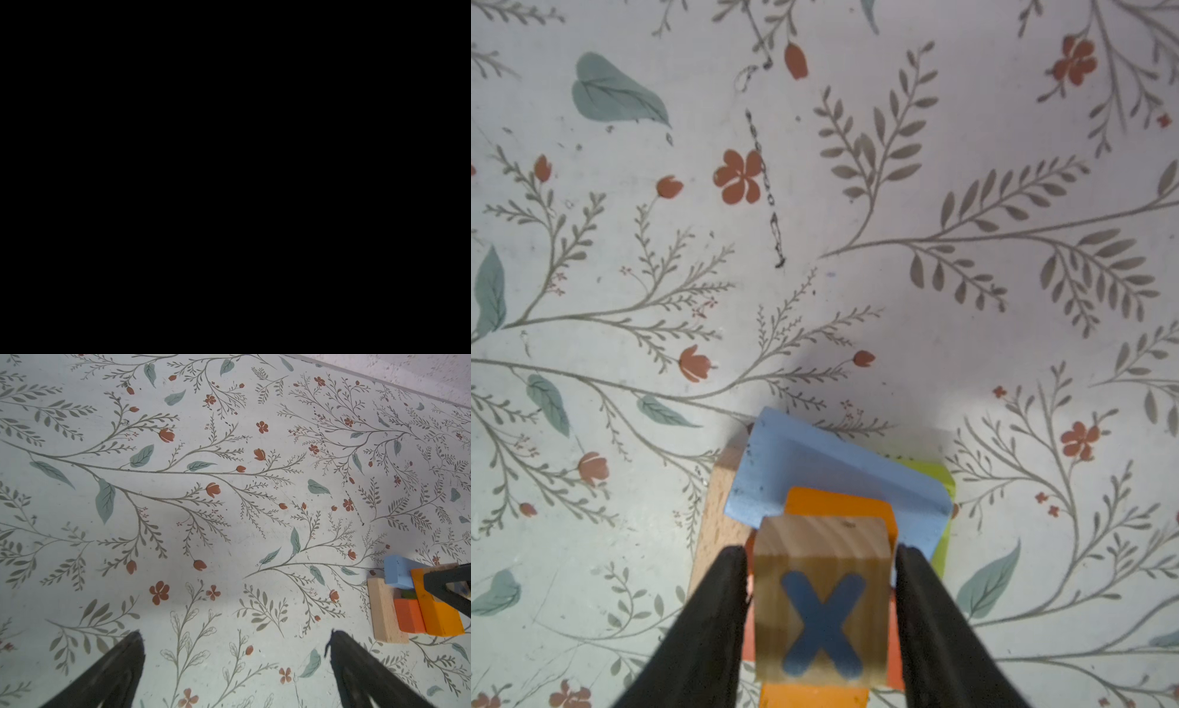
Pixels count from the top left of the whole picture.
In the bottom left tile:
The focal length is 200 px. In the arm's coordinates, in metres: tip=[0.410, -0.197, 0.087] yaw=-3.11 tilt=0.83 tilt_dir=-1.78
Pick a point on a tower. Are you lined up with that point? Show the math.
Tower: at (413, 605)
Where the gripper would land, going straight down: (213, 625)
Error right in the picture: about 0.197 m
Error up in the picture: about 0.013 m
Picture right, in the arm's axes = (cos(yaw), sin(yaw)) = (cos(-3.11), sin(-3.11)) = (-1.000, -0.032)
Picture up, in the arm's axes = (-sin(yaw), cos(yaw)) = (0.032, -1.000)
Move = error right * picture right + error up * picture up = 0.197 * (-1.000, -0.032) + 0.013 * (0.032, -1.000) = (-0.197, -0.019) m
Goal = tip + move = (0.410, -0.197) + (-0.197, -0.019) = (0.213, -0.216) m
Distance to move = sqrt((-0.197)^2 + (-0.019)^2) = 0.198 m
Lined up (within 0.02 m)? 0.198 >= 0.02, so no
